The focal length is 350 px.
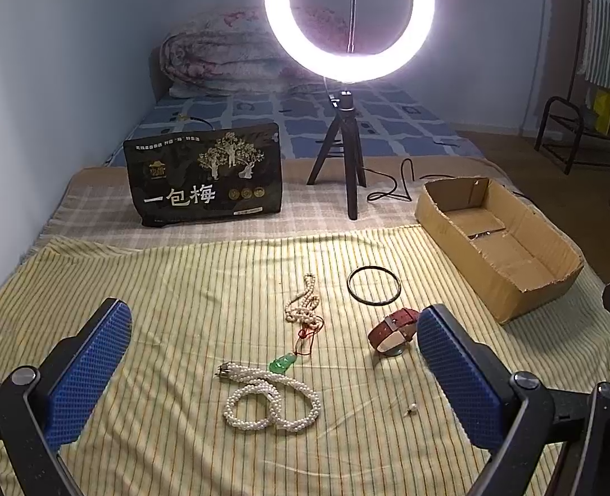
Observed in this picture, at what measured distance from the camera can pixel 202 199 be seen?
51.3cm

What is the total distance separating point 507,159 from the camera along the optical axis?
5.400 feet

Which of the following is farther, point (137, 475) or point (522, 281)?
point (522, 281)

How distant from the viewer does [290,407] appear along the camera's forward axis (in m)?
0.315

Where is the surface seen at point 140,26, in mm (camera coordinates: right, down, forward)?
(-540, -732, 889)

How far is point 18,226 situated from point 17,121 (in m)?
0.174

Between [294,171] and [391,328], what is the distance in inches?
17.00

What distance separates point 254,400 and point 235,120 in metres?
0.834

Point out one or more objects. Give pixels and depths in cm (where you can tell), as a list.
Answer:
- white pearl necklace [271,399]
- open cardboard box [538,278]: 44.2 cm
- black printed bag [206,177]: 50.1 cm
- yellow striped cloth [167,469]: 24.7 cm
- cream bead string [303,303]
- small pearl earring [410,409]: 31.0 cm

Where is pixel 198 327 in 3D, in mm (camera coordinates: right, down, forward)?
(-120, 93, 379)

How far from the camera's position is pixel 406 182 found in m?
0.667

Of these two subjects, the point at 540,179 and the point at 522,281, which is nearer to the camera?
the point at 522,281

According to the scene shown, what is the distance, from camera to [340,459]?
273mm

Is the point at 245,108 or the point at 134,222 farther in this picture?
the point at 245,108

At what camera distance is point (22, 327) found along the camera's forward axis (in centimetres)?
32.4

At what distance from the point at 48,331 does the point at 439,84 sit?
205.9 cm

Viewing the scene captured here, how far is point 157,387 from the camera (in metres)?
0.311

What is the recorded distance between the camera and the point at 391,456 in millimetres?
273
